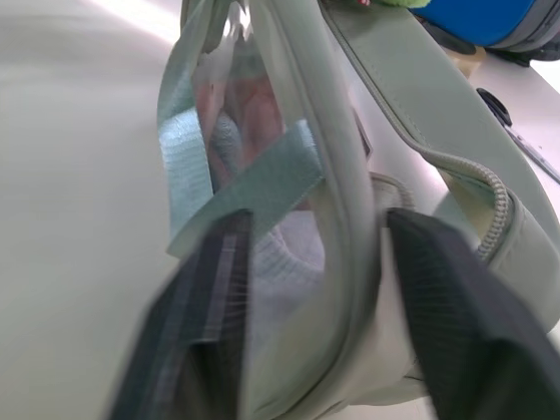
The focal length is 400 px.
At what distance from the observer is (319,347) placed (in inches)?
3.68

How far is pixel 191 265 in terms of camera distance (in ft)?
0.234

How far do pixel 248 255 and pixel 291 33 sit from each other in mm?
69

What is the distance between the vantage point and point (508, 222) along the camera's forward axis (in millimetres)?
98

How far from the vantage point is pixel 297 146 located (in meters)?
0.102

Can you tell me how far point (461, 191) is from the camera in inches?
4.54

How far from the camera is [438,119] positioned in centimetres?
13.1

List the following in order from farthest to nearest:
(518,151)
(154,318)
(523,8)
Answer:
(523,8) → (518,151) → (154,318)

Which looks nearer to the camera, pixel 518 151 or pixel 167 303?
pixel 167 303

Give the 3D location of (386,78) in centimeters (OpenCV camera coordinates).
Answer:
(3.9, -4.8, 14.3)

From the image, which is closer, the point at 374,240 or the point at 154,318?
the point at 154,318

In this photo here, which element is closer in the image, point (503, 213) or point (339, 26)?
point (503, 213)

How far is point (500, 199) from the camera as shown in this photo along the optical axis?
10.0cm

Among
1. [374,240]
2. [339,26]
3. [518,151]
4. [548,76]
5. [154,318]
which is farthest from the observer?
[548,76]

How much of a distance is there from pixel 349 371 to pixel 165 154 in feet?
0.459

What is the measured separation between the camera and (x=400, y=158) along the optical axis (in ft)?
0.413

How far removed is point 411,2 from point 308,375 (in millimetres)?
164

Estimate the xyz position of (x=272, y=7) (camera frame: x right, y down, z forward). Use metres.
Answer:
(-0.002, -0.062, 0.120)

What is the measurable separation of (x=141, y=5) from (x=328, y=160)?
15.46 inches

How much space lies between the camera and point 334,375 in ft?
0.304

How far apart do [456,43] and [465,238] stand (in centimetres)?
46.4

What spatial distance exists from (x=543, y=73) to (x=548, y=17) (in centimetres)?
25.2

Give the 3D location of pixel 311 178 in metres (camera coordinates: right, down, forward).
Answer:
(0.008, -0.008, 0.098)
